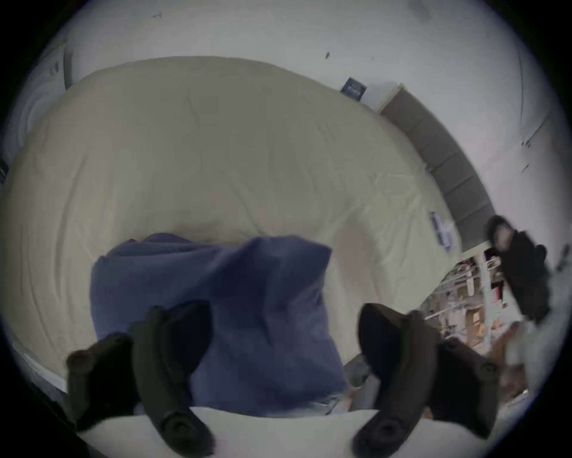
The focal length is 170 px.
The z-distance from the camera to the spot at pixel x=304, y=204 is 0.274 m.
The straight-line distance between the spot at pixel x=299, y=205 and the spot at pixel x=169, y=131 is 0.257 m.
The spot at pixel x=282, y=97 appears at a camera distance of 0.437 m.
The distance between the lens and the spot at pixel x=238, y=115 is 0.298 m.
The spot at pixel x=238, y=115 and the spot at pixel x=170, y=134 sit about 0.155 m from each other.
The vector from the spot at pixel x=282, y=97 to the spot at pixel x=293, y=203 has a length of 0.421 m.
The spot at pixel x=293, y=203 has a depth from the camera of 0.263 m.
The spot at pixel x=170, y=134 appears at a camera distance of 0.208 m.
